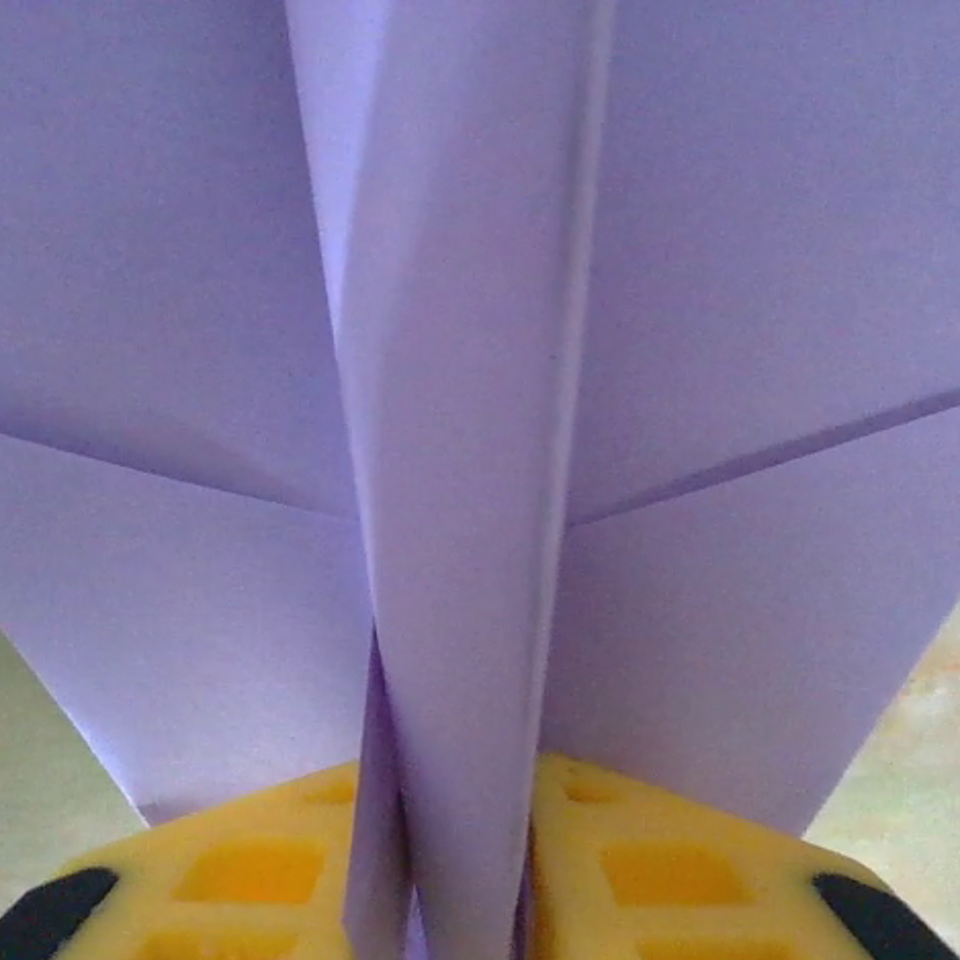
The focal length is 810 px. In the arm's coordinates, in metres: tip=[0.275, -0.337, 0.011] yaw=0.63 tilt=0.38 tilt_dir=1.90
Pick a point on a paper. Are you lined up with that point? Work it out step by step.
Paper: at (312, 318)
Spot straight below the gripper: (459, 742)
Offset right in the picture ≈ -0.015 m
Offset up in the picture ≈ 0.048 m
Picture right, in the arm's axes = (cos(yaw), sin(yaw)) = (cos(0.63), sin(0.63)) = (0.808, 0.589)
Picture up, in the arm's axes = (-sin(yaw), cos(yaw)) = (-0.589, 0.808)
Move = offset right · picture right + offset up · picture up = -0.015 · (0.808, 0.589) + 0.048 · (-0.589, 0.808) = (-0.040, 0.030) m
New position = tip + move = (0.275, -0.337) + (-0.040, 0.030) = (0.235, -0.307) m
Distance to move = √((-0.040)² + 0.030²) = 0.050 m
Lined up (within 0.02 m)? 0.050 ≥ 0.02, so no
